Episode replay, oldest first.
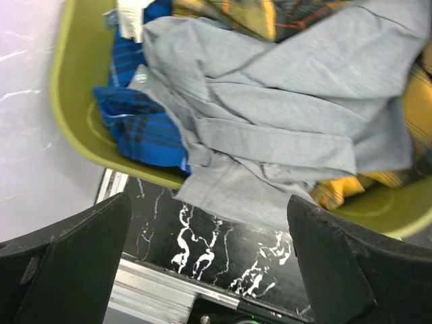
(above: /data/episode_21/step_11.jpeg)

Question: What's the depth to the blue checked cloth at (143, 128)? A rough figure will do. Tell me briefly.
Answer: Somewhere near 26 cm.

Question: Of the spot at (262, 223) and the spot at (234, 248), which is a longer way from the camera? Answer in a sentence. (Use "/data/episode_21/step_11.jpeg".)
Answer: The farther one is the spot at (234, 248).

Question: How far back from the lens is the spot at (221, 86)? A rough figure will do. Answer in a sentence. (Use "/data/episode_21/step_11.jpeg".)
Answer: The camera is 27 cm from the spot at (221, 86).

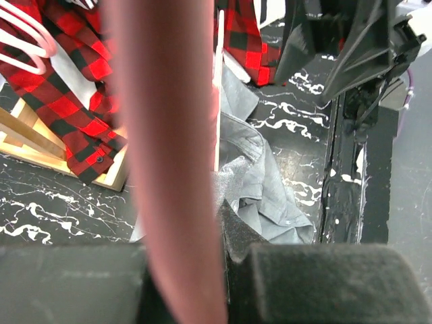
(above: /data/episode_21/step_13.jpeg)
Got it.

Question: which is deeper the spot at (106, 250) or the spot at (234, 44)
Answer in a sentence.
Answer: It would be the spot at (234, 44).

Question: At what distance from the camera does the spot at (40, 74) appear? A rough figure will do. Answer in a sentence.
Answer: The camera is 47 cm from the spot at (40, 74).

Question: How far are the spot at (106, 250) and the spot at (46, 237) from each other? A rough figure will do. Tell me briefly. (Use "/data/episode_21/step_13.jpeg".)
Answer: 54 cm or so.

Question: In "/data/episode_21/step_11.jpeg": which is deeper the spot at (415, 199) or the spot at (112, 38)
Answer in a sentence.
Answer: I think the spot at (112, 38).

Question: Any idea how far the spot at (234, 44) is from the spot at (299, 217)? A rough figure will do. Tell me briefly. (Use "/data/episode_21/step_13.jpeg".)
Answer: Straight line: 38 cm.

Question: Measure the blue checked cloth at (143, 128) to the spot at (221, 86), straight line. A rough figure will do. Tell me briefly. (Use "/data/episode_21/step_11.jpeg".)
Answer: Somewhere around 9 cm.

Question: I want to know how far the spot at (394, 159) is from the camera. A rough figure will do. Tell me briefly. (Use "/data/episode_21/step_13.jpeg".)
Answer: 53 cm or so.

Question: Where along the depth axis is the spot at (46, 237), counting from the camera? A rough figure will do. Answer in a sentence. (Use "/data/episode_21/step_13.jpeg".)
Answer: The depth is 47 cm.

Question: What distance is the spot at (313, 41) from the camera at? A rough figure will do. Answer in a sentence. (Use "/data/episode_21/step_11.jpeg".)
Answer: The spot at (313, 41) sits about 25 cm away.

